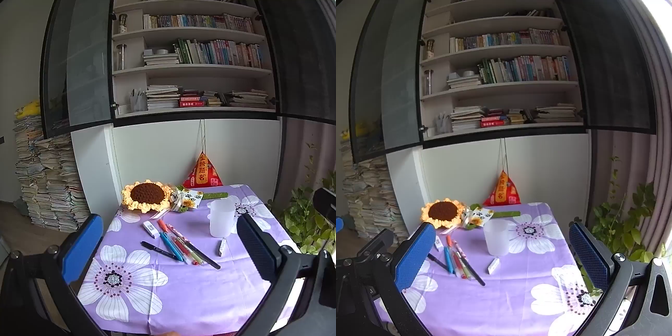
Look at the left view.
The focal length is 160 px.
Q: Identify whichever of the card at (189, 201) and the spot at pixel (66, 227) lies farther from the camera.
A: I think the spot at pixel (66, 227).
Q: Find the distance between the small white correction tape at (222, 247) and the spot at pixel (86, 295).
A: approx 362 millimeters
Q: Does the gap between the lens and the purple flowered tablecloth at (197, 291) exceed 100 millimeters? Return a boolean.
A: True
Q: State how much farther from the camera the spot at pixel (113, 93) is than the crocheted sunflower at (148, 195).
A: The spot at pixel (113, 93) is farther by 212 millimeters.
